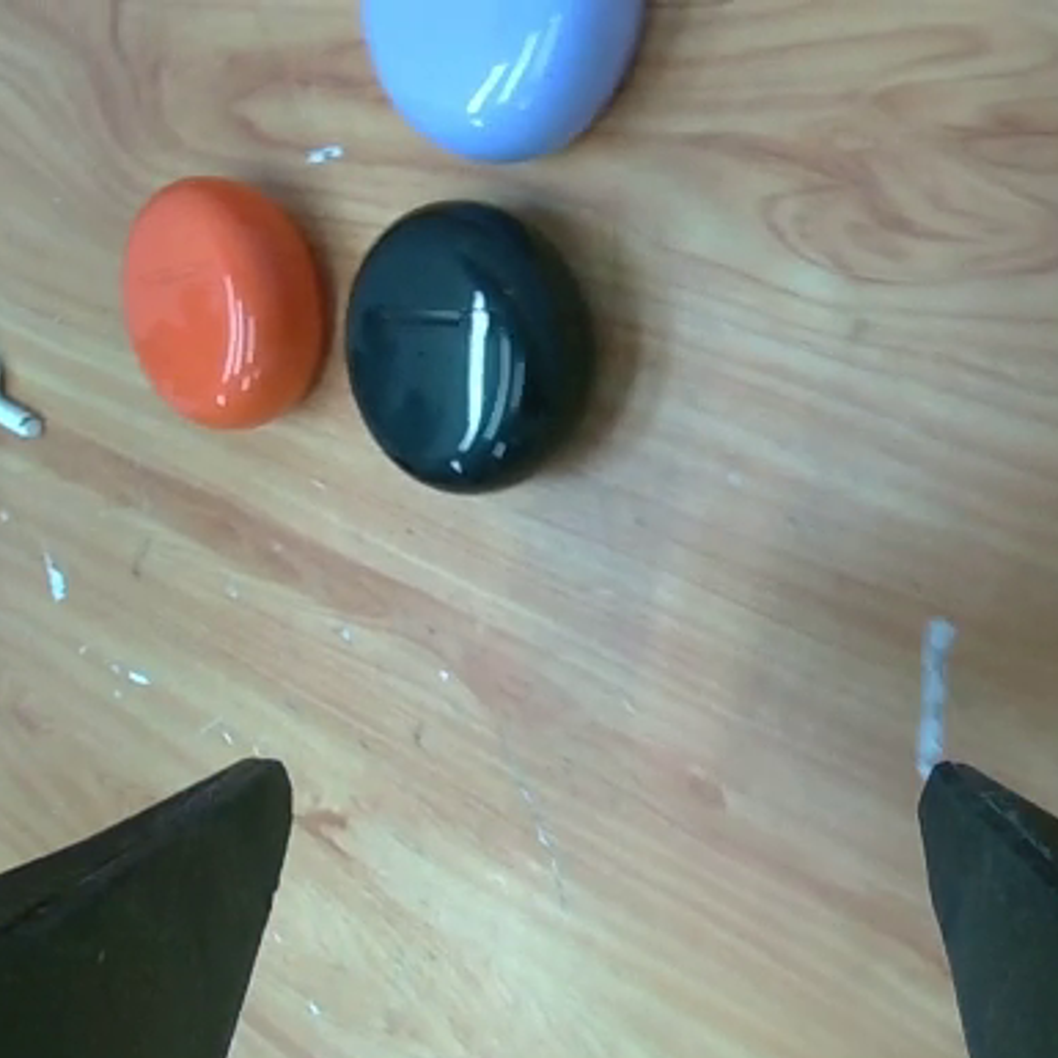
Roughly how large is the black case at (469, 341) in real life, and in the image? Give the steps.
True size ≈ 4.7 cm
Opposite edges: (469, 204), (469, 493)
Size in pixels = 493 - 204 = 289 px
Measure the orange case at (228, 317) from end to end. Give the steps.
True size ≈ 4.7 cm
Opposite edges: (228, 179), (228, 427)
Size in pixels = 427 - 179 = 248 px
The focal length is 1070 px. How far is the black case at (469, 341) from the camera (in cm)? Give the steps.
Distance from the camera = focal length · true size / size in pixels = 1070 · 4.7 / 289 = 17.4 cm
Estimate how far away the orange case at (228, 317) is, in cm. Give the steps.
Distance from the camera = focal length · true size / size in pixels = 1070 · 4.7 / 248 = 20.3 cm
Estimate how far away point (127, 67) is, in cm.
23.4
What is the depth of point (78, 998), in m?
0.096
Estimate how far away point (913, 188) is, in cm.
15.0
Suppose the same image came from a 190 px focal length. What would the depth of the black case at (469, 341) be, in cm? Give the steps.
Distance from the camera = focal length · true size / size in pixels = 190 · 4.7 / 289 = 3.1 cm
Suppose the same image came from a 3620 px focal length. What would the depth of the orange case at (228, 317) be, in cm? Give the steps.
Distance from the camera = focal length · true size / size in pixels = 3620 · 4.7 / 248 = 68.6 cm
